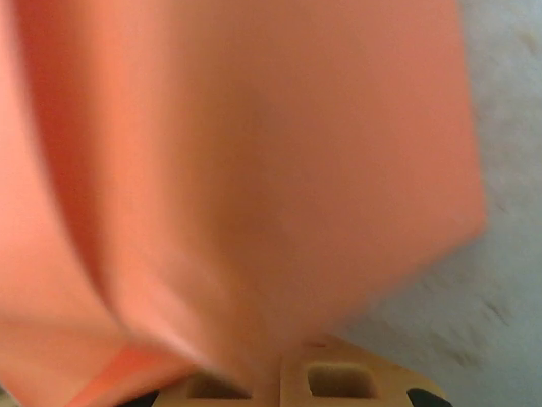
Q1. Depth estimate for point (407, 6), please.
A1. 0.075 m from the camera.

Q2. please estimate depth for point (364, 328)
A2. Approximately 0.094 m.

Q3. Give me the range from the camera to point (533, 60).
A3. Point (533, 60) sits about 0.069 m away.

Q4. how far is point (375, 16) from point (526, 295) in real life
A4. roughly 0.059 m

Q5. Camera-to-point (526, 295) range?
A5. Estimated at 0.073 m.

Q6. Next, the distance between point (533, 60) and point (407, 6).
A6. It's about 0.025 m.

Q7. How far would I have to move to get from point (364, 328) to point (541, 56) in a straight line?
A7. About 0.066 m apart.

